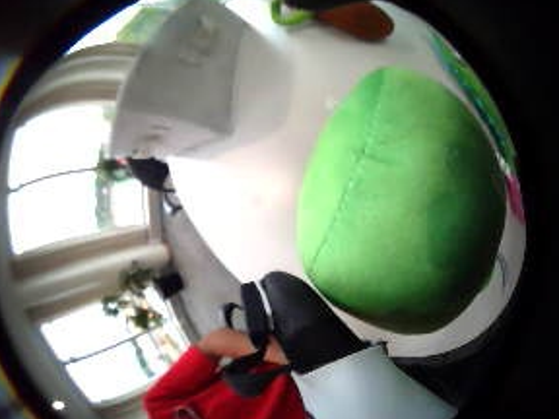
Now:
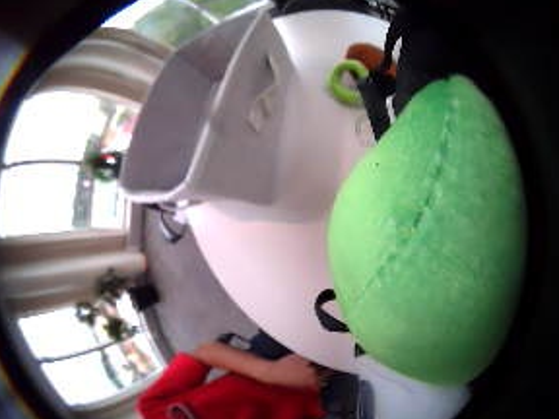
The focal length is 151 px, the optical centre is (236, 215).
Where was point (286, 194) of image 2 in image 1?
[246, 121]
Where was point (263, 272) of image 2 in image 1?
[235, 215]
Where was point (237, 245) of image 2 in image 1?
[210, 191]
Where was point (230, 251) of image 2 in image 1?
[205, 200]
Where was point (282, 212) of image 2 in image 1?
[244, 140]
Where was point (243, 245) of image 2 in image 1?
[215, 189]
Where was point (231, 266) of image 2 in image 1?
[209, 217]
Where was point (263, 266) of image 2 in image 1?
[234, 208]
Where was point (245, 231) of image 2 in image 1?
[215, 174]
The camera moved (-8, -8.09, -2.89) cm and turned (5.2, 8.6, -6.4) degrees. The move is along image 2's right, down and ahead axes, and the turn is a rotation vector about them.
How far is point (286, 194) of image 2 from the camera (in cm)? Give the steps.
In image 1: (246, 121)
Lens distortion: too large to triangulate
Estimated depth ≈ 23.0 cm
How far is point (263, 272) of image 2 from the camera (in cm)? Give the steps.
In image 1: (235, 215)
Lens distortion: small
With the camera's turn undone = (235, 215) rotated by (-5.2, -8.6, 6.4) degrees = (211, 227)
Parallax in x = 211 - 263 = -52 px
Pixels from centre = 211 - 236 = -25 px
Depth = (focal length · move right - pixels from centre · move ahead) / parallax = (151 · (-8) - (-25) · (-2.89)) / (-52) = (-1208 - 72.25) / (-52) = -1280.25 / (-52) = 24.6 cm
